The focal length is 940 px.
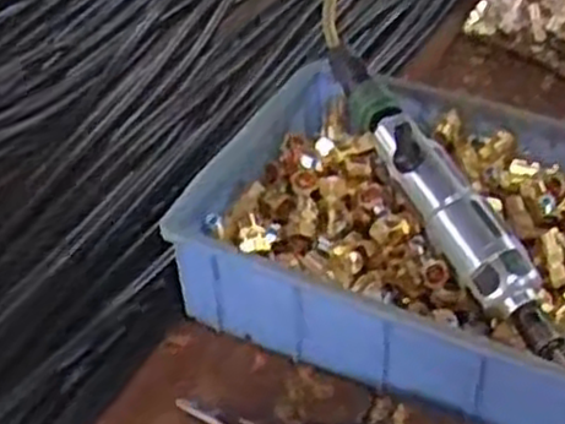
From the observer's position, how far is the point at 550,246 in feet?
1.80

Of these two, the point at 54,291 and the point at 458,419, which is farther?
the point at 54,291

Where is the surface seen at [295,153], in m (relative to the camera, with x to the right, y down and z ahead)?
(0.009, -0.038, 0.619)

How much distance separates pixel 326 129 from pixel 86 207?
0.570ft

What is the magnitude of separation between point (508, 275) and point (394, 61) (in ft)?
1.11

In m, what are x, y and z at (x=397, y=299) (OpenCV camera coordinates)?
(0.068, 0.052, 0.554)

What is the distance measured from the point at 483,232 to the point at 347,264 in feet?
0.27

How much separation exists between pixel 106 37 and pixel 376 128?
1.054ft

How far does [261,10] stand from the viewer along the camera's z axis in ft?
2.76

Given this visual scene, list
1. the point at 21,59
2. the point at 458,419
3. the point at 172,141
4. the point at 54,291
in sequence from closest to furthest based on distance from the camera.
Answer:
the point at 458,419, the point at 54,291, the point at 172,141, the point at 21,59

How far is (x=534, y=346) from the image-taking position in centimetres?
48.9

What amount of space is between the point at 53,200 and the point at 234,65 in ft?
0.69

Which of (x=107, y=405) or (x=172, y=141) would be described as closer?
(x=107, y=405)

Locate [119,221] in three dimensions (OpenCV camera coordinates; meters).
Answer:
(-0.108, 0.006, 0.632)

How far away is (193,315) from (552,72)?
370 millimetres

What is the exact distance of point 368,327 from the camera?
1.690 ft

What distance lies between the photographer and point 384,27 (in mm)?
829

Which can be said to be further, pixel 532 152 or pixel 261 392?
pixel 532 152

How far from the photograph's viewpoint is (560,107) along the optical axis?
0.74 meters

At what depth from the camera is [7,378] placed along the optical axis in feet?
1.81

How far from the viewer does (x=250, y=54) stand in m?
0.80

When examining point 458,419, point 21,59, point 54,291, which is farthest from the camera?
point 21,59

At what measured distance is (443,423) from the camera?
534 millimetres
